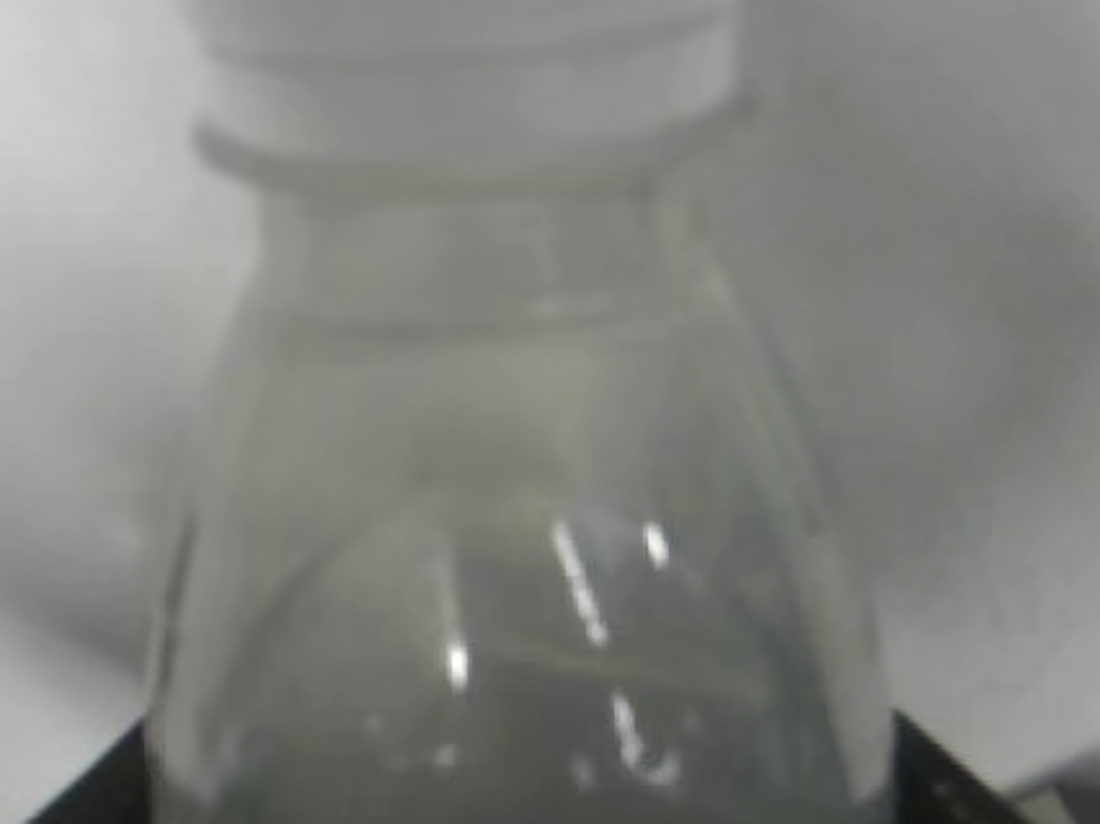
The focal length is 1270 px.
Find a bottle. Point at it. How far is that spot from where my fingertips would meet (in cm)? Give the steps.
Where the fingertips would meet: pixel (521, 784), depth ≈ 12.0 cm
Bottle: pixel (522, 727), depth ≈ 13.3 cm
Ahead = object depth - fingertip depth = 13.3 - 12.0 = 1.3 cm
Right of the fingertips ≈ 0.0 cm
Down from the fingertips ≈ -0.3 cm
Distance = √(ahead² + right² + down²) = √(1.3² + 0.0² + (-0.3)²) = 1.3 cm
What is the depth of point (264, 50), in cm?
10.4
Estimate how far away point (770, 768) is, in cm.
13.6
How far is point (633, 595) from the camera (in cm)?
13.1
